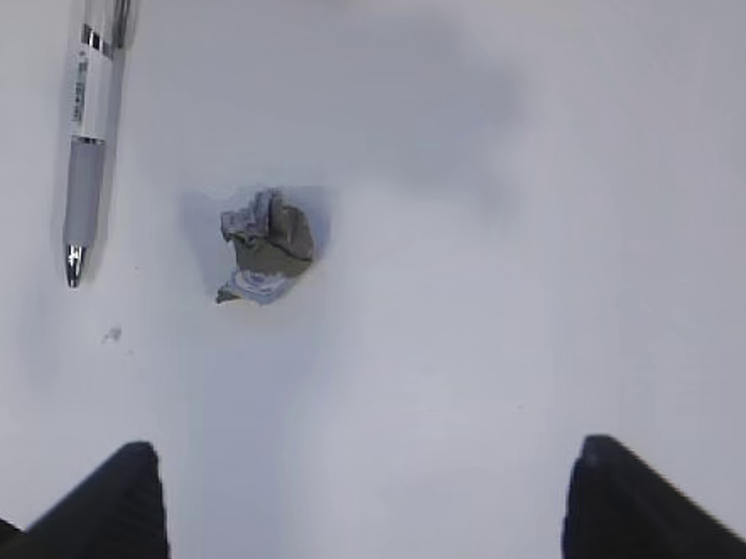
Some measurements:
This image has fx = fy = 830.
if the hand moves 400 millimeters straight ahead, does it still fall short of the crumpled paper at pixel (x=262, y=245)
Nope

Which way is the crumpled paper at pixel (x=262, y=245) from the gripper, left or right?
left

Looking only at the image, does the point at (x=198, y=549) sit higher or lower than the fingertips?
Lower

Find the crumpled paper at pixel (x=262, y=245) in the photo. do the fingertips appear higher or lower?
Lower

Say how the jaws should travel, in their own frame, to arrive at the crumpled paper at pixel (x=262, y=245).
31 millimeters left / 33 millimeters down / 172 millimeters forward

